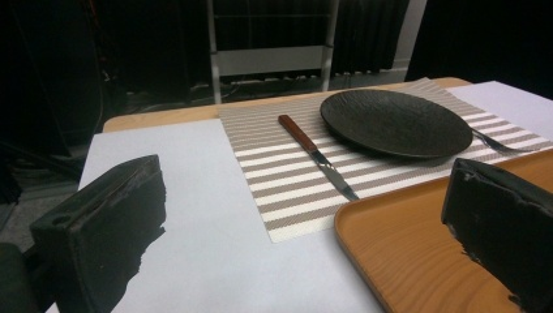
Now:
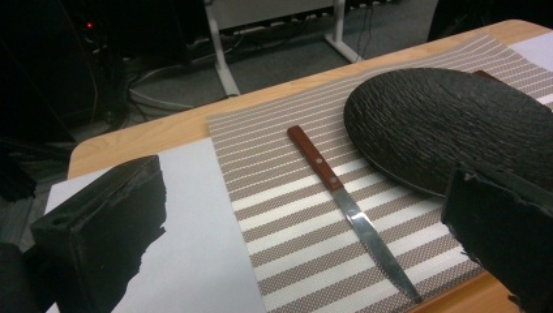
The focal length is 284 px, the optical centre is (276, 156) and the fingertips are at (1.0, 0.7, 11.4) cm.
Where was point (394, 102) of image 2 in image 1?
[357, 107]
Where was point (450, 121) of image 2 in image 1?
[395, 121]
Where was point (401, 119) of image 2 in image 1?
[361, 117]
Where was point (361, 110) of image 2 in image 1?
[334, 108]
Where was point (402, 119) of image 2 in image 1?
[362, 117]
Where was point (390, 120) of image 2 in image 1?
[354, 117]
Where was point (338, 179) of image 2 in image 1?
[314, 144]
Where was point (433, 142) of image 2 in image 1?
[383, 131]
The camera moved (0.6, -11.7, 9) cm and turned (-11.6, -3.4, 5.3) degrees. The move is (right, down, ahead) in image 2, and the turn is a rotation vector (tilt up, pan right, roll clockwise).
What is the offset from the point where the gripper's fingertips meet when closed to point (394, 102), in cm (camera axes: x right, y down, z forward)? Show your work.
Match in image 1: (357, 107)
Lens distortion: small
Corrected for the turn = (357, 107) rotated by (11.6, 3.4, -5.3) degrees = (373, 34)
Shift in y = 34 − 102 = -68 px
Pixels from centre = 34 − 156 = -122 px
Depth = (focal length × move down − pixels from centre × move ahead) / shift = (284 × (-11.7) − (-122) × 9) / (-68) = (-3322.8 − (-1098)) / (-68) = -2224.8 / (-68) = 32.7 cm
Right of the camera = (x − centre x) × depth / focal length = (394 − 276) × 32.7 / 284 = 13.6 cm
Down from the camera = (y − centre y) × depth / focal length = (102 − 156) × 32.7 / 284 = -6.2 cm
From the fingertips = (right, down, depth) − fingertips = (13.6, -6.2, 32.7) − (1.0, 0.7, 11.4) = (12.6, -6.9, 21.3) cm
Between the fingers? no
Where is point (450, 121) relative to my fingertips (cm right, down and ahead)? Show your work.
Match in image 1: (395, 121)
Lens distortion: small
Corrected for the turn = (395, 121) rotated by (11.6, 3.4, -5.3) degrees = (415, 46)
Shift in y = 46 − 121 = -75 px
Pixels from centre = 46 − 156 = -110 px
Depth = (focal length × move down − pixels from centre × move ahead) / shift = (284 × (-11.7) − (-110) × 9) / (-75) = (-3322.8 − (-990)) / (-75) = -2332.8 / (-75) = 31.1 cm
Right of the camera ≈ 19.2 cm
Down from the camera ≈ -3.9 cm
From the fingertips = (right, down, depth) − fingertips = (19.2, -3.9, 31.1) − (1.0, 0.7, 11.4) = (18.2, -4.6, 19.7) cm
Between the fingers? no
